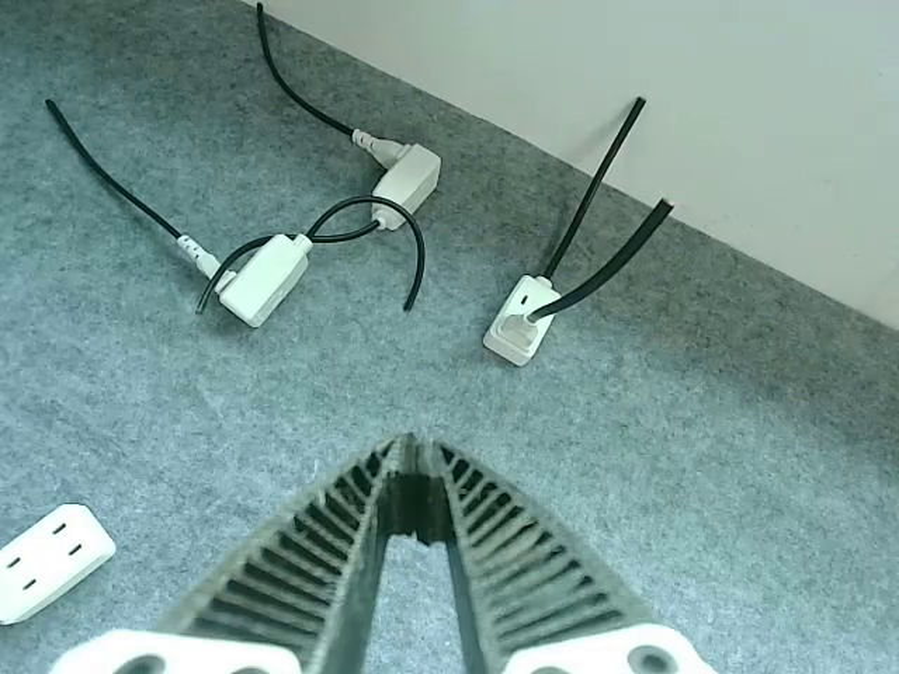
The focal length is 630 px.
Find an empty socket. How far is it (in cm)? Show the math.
Location: (42, 562)
Endpoints: (22, 534), (65, 593)
Size in pixels = √((65 − 22)² + (593 − 534)²) = 73 px
Actual size ≈ 3.4 cm
Distance = focal length × actual size / size in pixels = 630 × 3.4 / 73 = 29.3 cm
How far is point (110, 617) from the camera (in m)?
0.295
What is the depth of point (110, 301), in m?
0.355
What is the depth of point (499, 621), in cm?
8.5
